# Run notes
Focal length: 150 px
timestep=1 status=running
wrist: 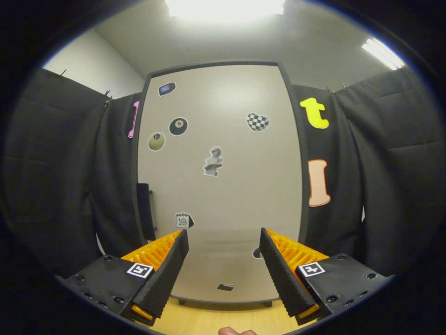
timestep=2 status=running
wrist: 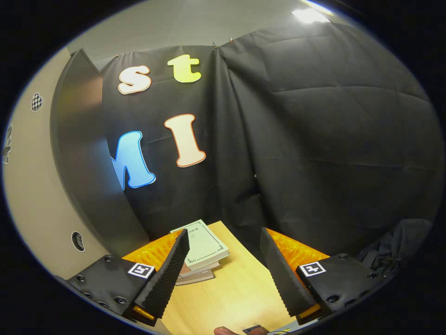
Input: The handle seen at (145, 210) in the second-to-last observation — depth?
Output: In camera coordinates, the handle seen at (145, 210) in the second-to-last observation has a depth of 10.1 inches.
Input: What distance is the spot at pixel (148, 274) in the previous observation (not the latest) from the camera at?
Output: Looking through the camera, the spot at pixel (148, 274) in the previous observation (not the latest) is about 2.2 inches away.
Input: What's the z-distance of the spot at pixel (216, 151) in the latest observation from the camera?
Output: The z-distance from the camera to the spot at pixel (216, 151) in the latest observation is 32.5 inches.
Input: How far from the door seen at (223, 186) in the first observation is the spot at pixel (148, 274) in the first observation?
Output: In the real scene, the spot at pixel (148, 274) in the first observation and the door seen at (223, 186) in the first observation are separated by 9.2 inches, point to point.
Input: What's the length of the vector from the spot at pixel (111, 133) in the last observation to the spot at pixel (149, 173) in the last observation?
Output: distance from the spot at pixel (111, 133) in the last observation to the spot at pixel (149, 173) in the last observation is roughly 12.2 inches
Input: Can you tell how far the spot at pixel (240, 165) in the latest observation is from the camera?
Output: The estimated depth of the spot at pixel (240, 165) in the latest observation from the camera is 32.8 inches.
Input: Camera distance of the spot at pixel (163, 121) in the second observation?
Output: The distance from the camera to the spot at pixel (163, 121) in the second observation comes out to 26.9 inches.
